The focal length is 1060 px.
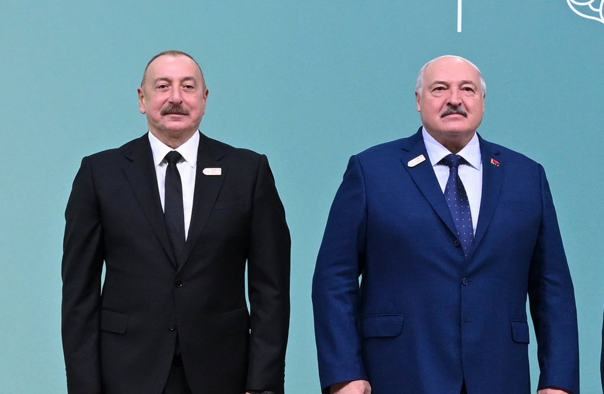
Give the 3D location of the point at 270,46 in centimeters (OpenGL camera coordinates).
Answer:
(-12, 55, -392)

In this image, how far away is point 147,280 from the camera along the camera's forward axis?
2803 mm

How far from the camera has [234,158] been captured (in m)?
2.93

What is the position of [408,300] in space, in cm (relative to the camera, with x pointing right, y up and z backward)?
(27, -26, -268)

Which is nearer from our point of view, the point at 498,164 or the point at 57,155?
the point at 498,164

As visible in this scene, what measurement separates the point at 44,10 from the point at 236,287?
65.1 inches

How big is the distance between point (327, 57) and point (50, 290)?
131cm

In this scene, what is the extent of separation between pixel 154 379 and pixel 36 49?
169cm

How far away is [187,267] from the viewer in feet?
9.20

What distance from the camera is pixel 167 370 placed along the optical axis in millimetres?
2751

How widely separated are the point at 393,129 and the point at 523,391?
143cm

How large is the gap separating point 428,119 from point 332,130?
3.66ft

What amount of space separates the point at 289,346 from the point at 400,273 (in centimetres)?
121

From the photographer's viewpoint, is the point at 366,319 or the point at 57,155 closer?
the point at 366,319

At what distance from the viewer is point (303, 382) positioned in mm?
3860

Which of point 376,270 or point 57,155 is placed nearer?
point 376,270

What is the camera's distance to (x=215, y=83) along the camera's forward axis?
12.9 ft

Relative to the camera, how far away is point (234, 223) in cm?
285

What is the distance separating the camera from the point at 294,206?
390 cm

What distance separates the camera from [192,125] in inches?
115

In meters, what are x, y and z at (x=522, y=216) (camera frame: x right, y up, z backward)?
(0.58, -0.05, -2.74)
